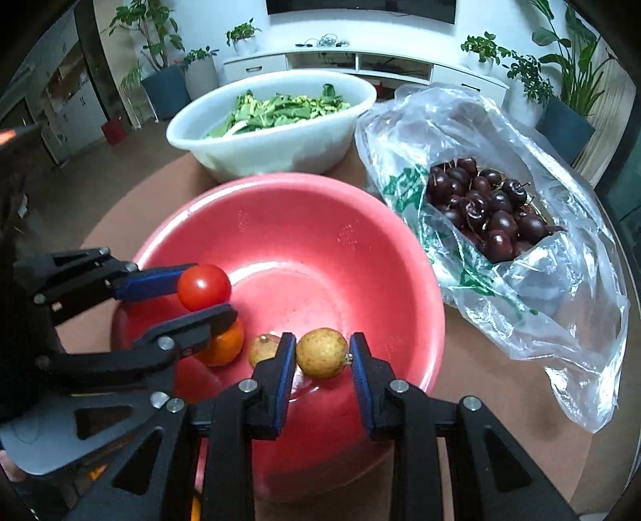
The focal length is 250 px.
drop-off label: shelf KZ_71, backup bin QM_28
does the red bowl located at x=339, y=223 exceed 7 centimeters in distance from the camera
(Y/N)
Y
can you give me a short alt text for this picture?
a black and blue gripper reaches into a bowl of small round produce on a table, with greens and dark cherries nearby.
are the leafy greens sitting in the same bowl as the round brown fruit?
no, they're in separate bowls
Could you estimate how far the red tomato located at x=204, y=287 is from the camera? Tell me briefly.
Its depth is about 13 centimeters.
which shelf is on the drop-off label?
the label says shelf KZ_71.
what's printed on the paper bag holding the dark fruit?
it's not a paper bag, it's a clear plastic one with some green printing on it.
